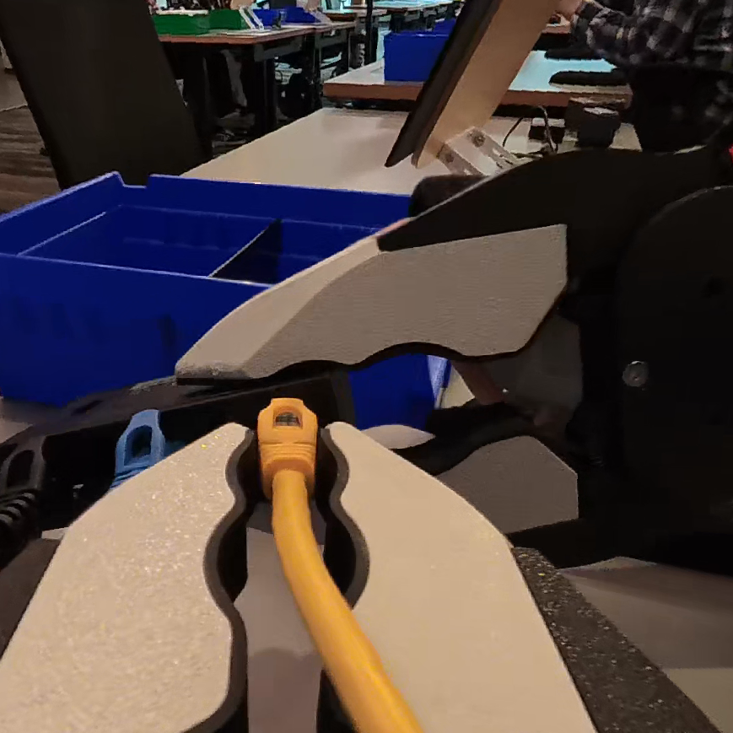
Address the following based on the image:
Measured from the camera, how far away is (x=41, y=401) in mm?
421

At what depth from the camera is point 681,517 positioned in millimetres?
174

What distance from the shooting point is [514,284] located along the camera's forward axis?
0.519 ft

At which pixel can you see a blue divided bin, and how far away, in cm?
[98, 279], 36.0 cm

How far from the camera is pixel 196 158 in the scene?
1559 millimetres

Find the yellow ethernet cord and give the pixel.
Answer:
[358,654]

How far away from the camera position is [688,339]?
16.2 centimetres

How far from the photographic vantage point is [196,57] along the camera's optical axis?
443.5cm

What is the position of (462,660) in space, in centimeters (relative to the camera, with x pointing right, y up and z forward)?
(1.1, -3.4, 7.5)

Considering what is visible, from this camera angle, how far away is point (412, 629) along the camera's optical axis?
0.259 ft

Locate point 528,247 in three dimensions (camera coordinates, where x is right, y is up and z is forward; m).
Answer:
(0.033, 0.023, 0.157)

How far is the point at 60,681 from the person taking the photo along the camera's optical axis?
0.066m

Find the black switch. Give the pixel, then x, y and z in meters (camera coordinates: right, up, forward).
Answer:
[203, 409], at (-0.036, -0.011, 0.146)

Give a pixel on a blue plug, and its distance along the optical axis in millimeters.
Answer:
(137, 439), 142 millimeters
